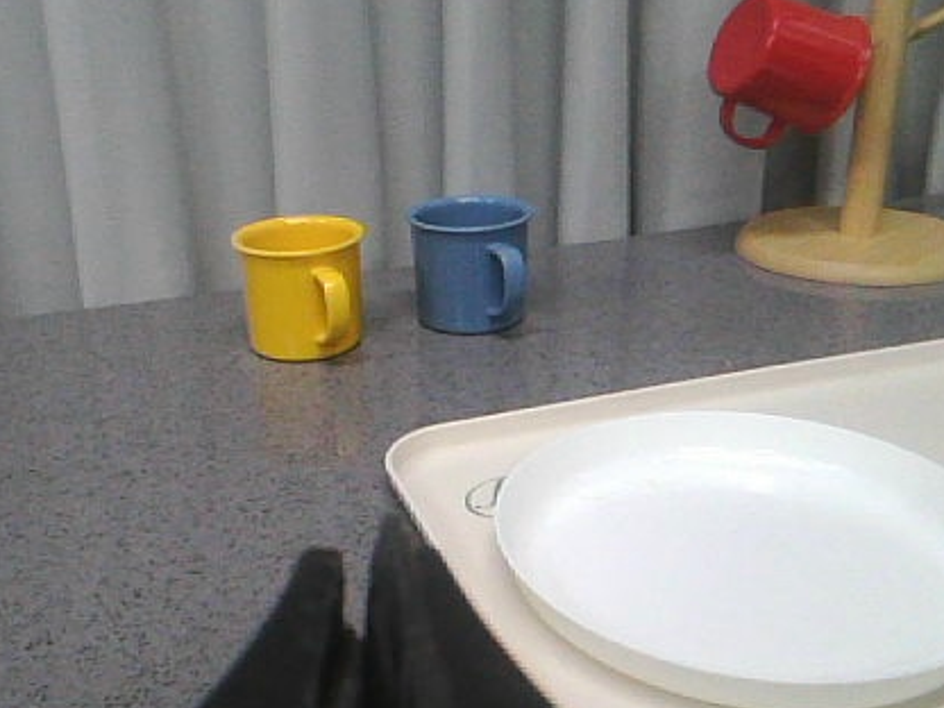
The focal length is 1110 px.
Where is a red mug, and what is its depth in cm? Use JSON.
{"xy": [790, 60], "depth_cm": 67.1}
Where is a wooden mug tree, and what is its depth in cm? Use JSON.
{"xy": [861, 241], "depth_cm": 75.6}
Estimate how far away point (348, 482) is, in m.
0.502
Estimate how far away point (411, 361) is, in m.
0.631
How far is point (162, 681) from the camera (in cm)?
37.7
